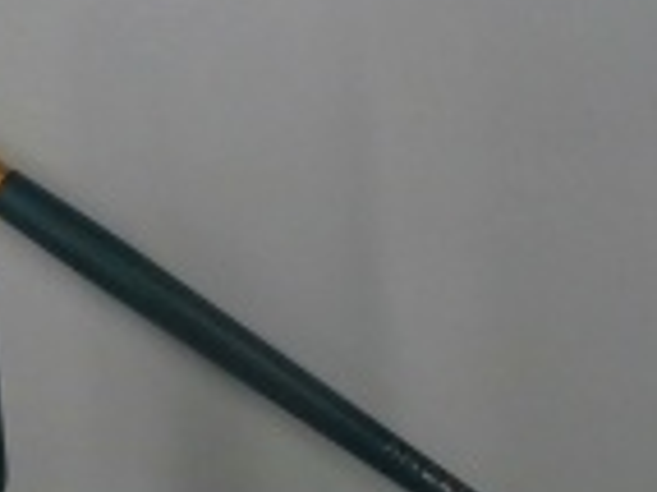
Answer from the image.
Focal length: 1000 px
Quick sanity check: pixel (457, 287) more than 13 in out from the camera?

No.

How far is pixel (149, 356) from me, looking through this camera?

Approximately 16 cm.

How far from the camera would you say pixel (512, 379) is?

Approximately 17 cm.

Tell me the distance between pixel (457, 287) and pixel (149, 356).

Approximately 5 cm.

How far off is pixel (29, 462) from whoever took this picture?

Approximately 16 cm.

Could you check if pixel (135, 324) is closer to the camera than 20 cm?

Yes.

